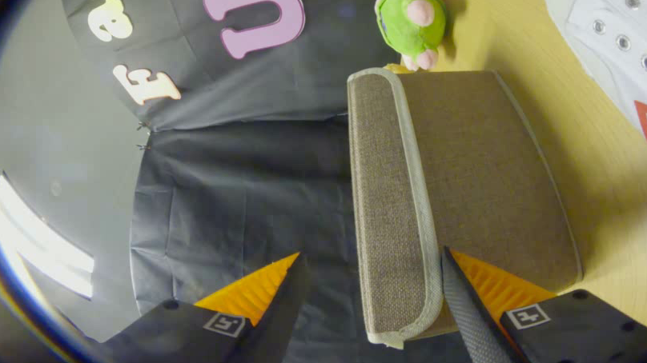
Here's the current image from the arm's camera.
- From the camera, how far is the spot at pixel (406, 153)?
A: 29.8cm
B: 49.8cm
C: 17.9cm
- C
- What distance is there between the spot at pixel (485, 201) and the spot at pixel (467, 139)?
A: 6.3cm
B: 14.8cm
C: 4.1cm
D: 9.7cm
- A
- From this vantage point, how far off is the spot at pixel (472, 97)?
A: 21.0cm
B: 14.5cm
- A
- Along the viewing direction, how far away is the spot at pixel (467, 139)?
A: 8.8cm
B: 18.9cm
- B
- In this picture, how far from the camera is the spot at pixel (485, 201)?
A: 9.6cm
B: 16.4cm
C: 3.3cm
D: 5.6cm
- B
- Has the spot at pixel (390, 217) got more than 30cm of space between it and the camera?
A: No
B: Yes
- A
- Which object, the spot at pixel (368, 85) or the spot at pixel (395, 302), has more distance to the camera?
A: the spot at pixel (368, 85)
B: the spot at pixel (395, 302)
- A
